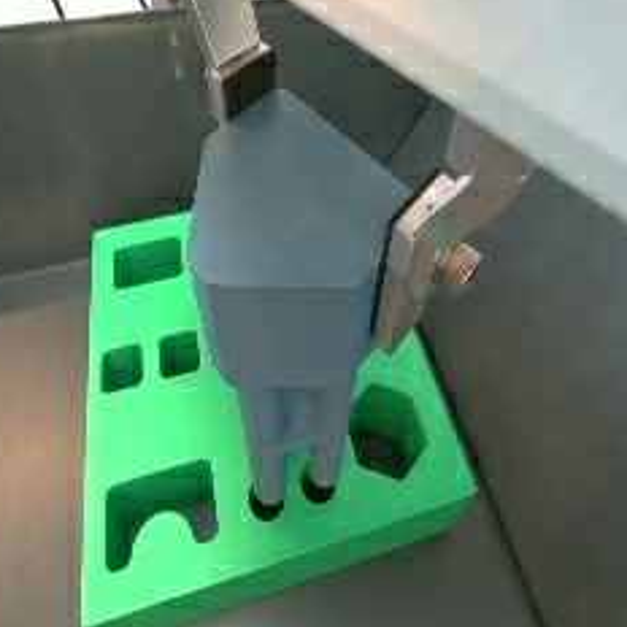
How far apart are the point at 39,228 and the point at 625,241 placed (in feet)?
1.51

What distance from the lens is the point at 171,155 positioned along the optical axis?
1.250ft

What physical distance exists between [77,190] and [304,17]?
22.7 cm

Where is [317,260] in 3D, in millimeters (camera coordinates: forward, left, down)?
(114, -1, -11)

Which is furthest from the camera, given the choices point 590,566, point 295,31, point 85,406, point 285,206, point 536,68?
point 295,31

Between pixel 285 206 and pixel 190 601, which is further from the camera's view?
pixel 190 601

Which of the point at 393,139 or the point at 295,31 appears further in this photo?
the point at 393,139

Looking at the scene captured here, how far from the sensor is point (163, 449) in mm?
257

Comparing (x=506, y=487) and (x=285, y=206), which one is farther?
(x=506, y=487)

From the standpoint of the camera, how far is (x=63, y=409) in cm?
32.0

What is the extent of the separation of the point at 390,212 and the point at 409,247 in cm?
1.7

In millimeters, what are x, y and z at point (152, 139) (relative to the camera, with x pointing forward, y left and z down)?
(369, 142, -116)

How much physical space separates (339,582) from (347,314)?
0.20 metres

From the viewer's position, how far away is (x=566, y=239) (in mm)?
306

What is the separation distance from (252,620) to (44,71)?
1.112 ft

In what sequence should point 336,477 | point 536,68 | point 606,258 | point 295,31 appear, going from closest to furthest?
point 536,68, point 336,477, point 606,258, point 295,31

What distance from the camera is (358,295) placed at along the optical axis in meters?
0.12

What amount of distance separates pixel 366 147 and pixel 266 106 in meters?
0.30

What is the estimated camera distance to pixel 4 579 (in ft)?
0.85

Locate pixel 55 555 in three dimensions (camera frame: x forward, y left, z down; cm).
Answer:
(26.9, 17.2, 12.1)

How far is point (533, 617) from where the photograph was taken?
0.27 m

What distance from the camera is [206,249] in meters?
0.12

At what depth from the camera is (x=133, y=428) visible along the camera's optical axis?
26.2 cm
